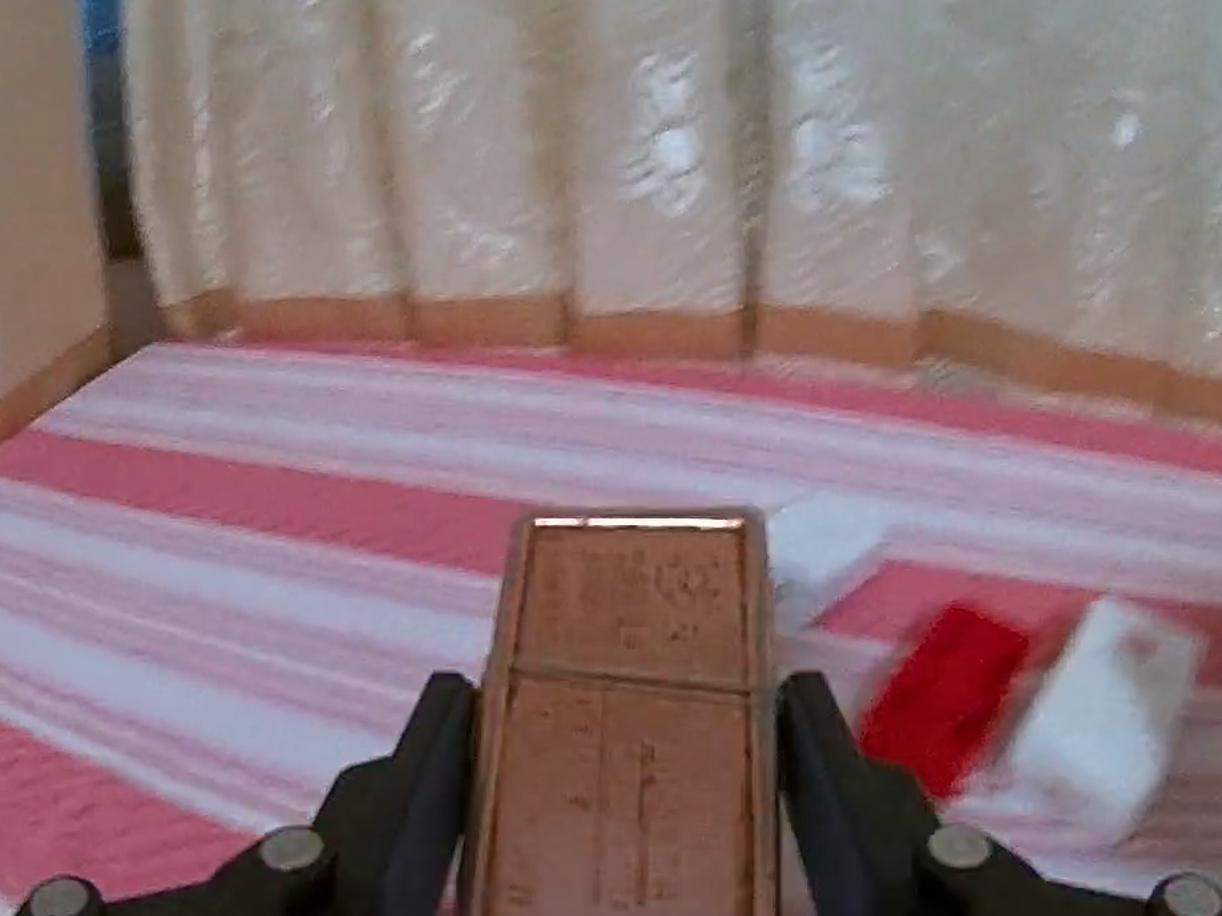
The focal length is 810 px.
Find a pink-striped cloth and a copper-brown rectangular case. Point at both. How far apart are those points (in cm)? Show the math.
Pink-striped cloth: pixel (119, 657), depth ≈ 22.6 cm
Copper-brown rectangular case: pixel (621, 843), depth ≈ 9.6 cm
Offset across the image ≈ 16.6 cm
Depth offset = 22.6 - 9.6 = 13.0 cm
Straight-line distance = √(offset across the image² + depth offset²) = √(16.6² + 13.0²) = 21.1 cm
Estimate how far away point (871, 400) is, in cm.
40.6
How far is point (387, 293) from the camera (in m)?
0.445
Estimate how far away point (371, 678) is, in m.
0.229
